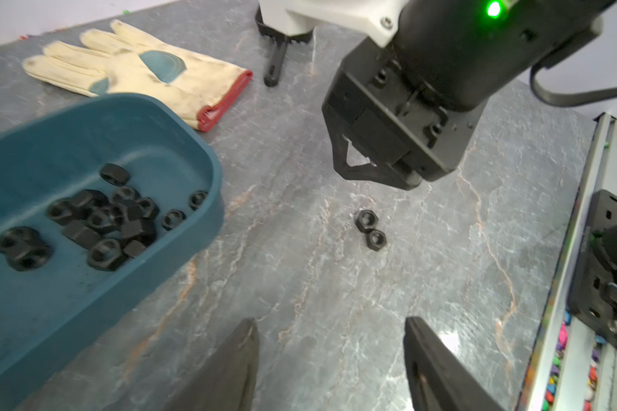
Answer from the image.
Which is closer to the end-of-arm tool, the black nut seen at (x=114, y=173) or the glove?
black nut

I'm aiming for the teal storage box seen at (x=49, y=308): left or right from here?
left

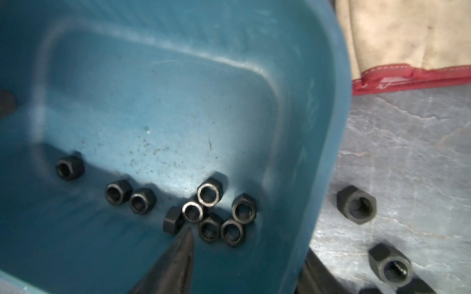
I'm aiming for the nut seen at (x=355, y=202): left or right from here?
right

